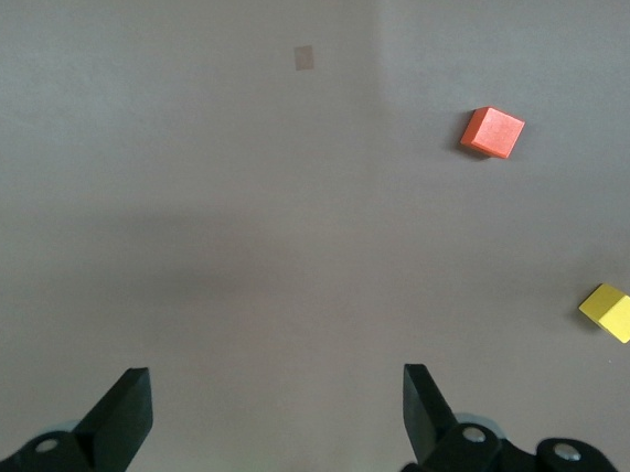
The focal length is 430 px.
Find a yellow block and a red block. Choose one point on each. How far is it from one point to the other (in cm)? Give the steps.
Yellow block: pixel (608, 306), depth ≈ 56.0 cm
Red block: pixel (493, 130), depth ≈ 51.8 cm
Gap in the image plane ≈ 28.2 cm
Depth gap = 56.0 - 51.8 = 4.2 cm
Distance = sqrt(gap in the image plane^2 + depth gap^2) = sqrt(28.2^2 + 4.2^2) = 28.5 cm
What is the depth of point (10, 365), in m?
0.649
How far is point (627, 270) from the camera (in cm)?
58.8
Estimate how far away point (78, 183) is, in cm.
59.6
